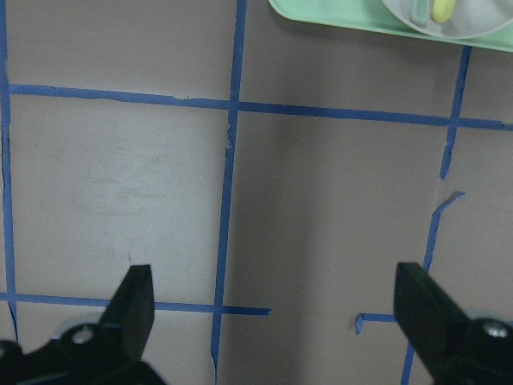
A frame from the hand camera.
With depth held fixed, what translation aligns the gripper with the plate seen at column 483, row 11, in centimetres?
22.4 to the right, 15.0 up
Project the fingertip-to-plate seen at column 483, row 11 vector onto the approach axis: how long is it, in centimetres? Leave out the unit.
28.9
